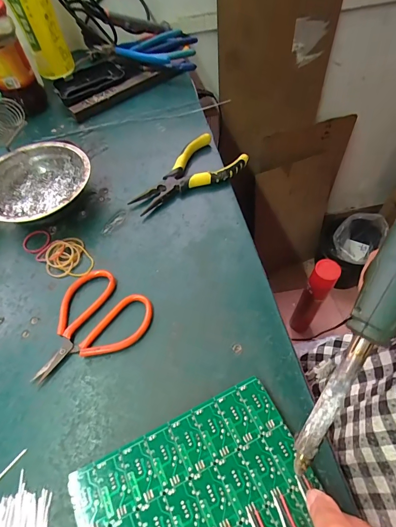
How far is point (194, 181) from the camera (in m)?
0.382
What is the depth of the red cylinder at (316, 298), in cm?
88.4
